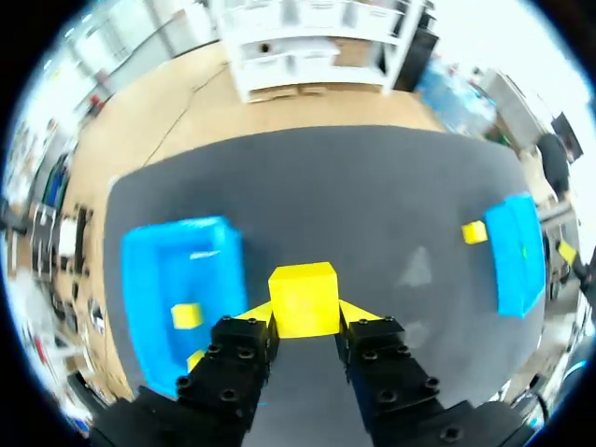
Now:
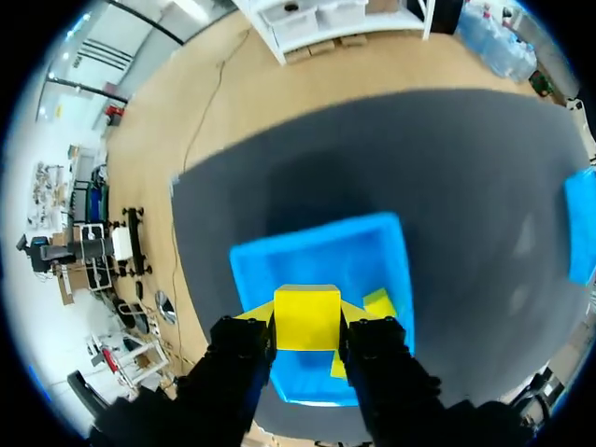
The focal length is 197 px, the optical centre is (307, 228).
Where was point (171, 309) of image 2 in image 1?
[100, 318]
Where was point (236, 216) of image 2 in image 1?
[142, 217]
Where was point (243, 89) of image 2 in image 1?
[205, 118]
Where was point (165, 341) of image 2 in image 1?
[92, 349]
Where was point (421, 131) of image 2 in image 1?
[292, 162]
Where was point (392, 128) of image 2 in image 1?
[266, 159]
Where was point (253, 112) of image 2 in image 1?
[206, 142]
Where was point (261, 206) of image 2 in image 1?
[158, 212]
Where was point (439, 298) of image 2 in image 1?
hidden
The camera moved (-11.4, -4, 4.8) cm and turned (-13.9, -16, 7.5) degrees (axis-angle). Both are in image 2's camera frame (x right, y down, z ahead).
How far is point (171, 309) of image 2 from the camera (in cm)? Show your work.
Match in image 1: (100, 318)
Lens distortion: too large to triangulate
Depth by eye ≈ 143.6 cm
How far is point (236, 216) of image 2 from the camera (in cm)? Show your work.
Match in image 1: (142, 217)
Lens distortion: too large to triangulate
Depth by eye ≈ 27.2 cm
